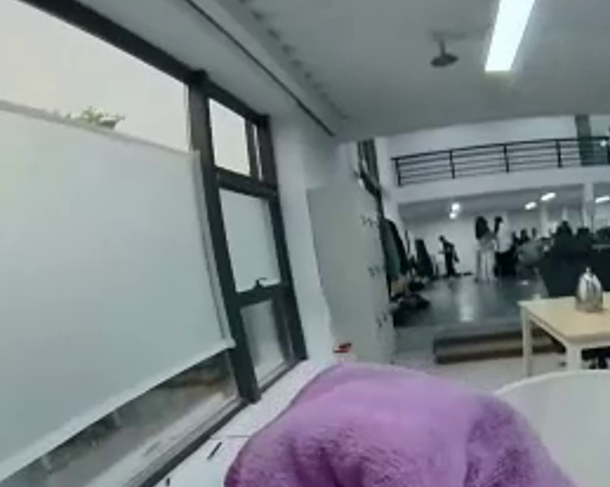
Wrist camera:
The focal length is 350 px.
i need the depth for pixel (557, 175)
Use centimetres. 547.2 centimetres
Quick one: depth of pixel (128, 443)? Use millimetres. 1456 millimetres
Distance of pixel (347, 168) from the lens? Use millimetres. 4627 millimetres
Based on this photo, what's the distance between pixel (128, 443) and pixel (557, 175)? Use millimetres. 7002 millimetres
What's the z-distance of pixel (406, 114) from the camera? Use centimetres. 396.7 centimetres
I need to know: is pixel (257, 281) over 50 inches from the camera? Yes
